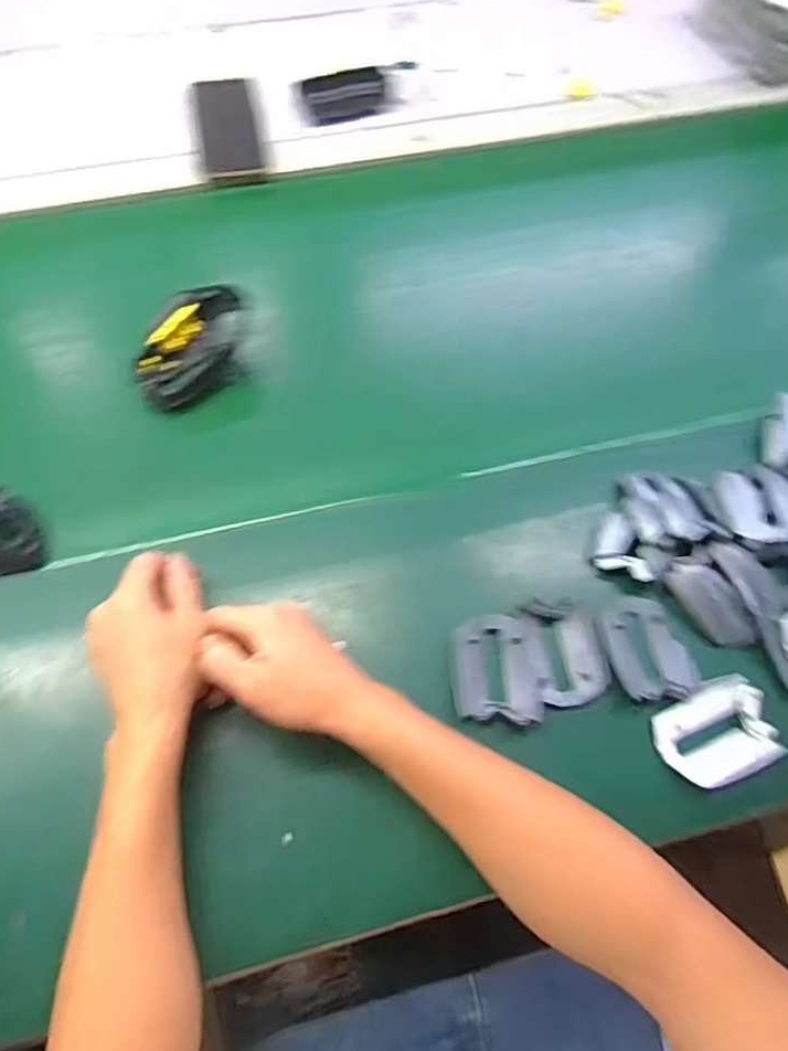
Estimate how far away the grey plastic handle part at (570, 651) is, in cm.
49.4
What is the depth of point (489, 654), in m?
0.479
